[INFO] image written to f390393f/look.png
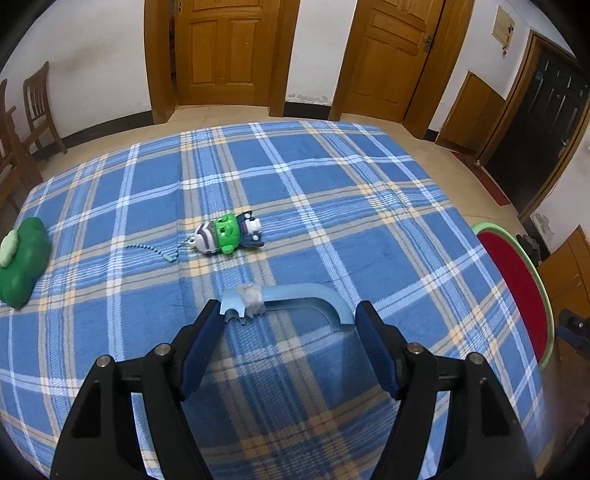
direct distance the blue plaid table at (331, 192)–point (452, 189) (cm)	162
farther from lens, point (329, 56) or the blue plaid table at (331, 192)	point (329, 56)
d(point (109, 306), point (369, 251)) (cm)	19
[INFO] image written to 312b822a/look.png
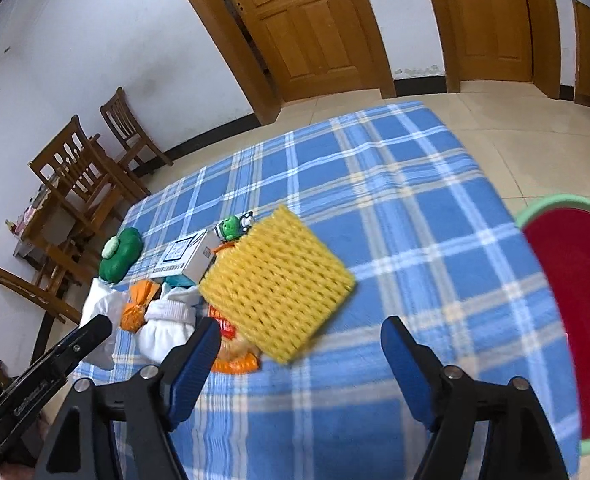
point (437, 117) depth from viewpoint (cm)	26
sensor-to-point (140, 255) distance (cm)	33
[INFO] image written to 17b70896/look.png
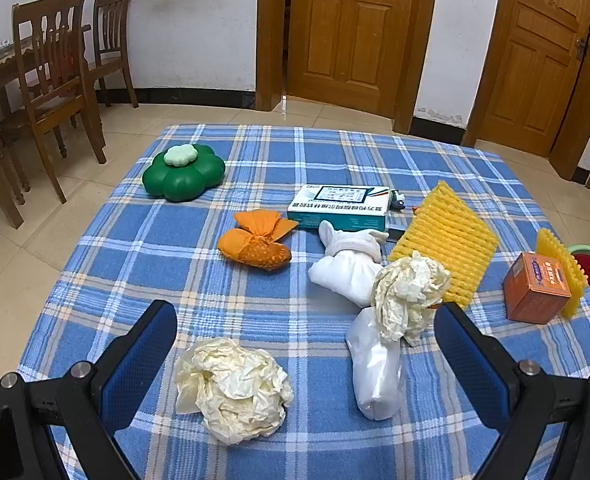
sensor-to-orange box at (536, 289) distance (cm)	18
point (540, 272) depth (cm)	19
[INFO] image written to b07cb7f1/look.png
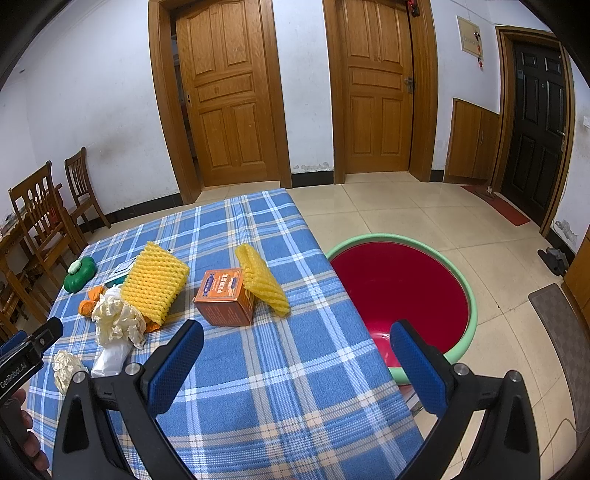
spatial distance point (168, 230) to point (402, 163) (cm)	227
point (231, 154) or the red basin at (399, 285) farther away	point (231, 154)
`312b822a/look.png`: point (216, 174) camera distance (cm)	37
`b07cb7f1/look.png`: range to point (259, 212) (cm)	42
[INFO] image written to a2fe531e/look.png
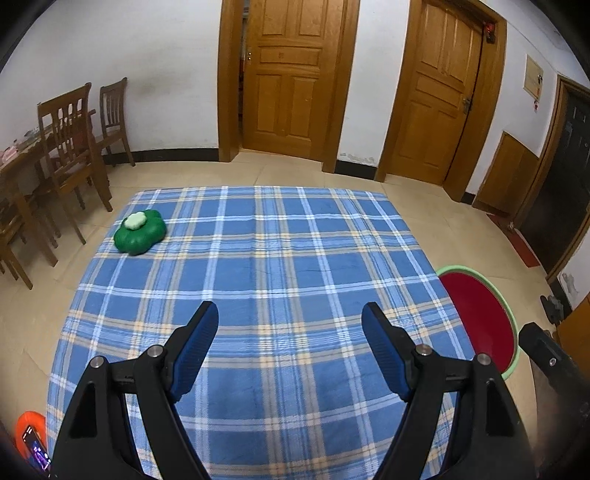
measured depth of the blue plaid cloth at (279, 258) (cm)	31
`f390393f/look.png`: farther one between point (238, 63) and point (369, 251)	point (238, 63)
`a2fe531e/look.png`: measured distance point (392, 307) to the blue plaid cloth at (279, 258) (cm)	16
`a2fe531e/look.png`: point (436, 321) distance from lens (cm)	25
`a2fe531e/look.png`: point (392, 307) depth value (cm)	26
